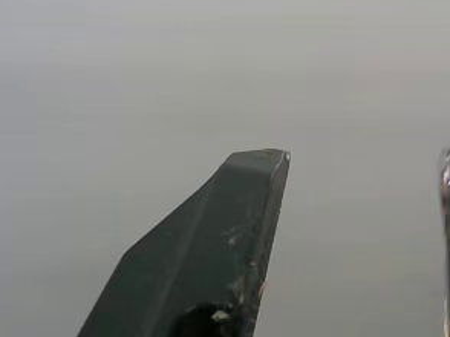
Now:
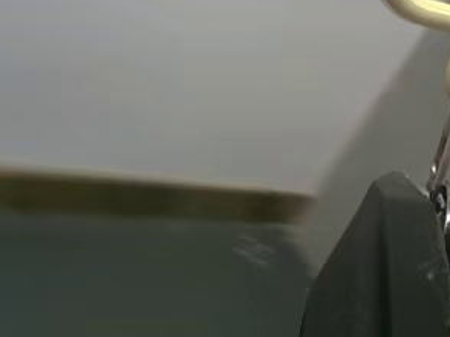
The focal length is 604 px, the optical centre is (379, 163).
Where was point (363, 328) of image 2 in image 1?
on the gripper
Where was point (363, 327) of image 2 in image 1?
on the gripper
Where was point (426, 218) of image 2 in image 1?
on the gripper
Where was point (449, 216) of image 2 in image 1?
on the gripper
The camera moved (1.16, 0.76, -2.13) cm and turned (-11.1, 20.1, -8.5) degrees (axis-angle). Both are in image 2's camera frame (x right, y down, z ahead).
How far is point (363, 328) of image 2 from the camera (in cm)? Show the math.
Same point in image 1: it moves with the camera, so can't triangulate
Estimated depth ≈ 6.4 cm
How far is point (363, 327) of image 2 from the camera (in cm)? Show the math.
Same point in image 1: it moves with the camera, so can't triangulate
Estimated depth ≈ 6.4 cm
